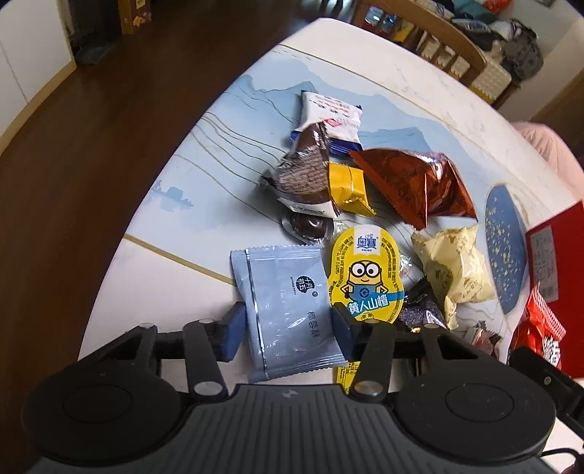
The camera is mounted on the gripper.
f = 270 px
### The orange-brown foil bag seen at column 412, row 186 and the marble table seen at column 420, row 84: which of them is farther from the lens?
marble table

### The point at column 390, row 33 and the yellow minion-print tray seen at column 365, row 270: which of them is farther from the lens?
point at column 390, row 33

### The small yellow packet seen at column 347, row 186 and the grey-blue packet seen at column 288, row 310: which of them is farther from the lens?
small yellow packet

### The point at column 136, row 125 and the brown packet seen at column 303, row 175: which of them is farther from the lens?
point at column 136, row 125

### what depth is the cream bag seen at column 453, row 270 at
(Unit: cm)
17.6

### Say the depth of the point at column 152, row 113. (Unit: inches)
42.0

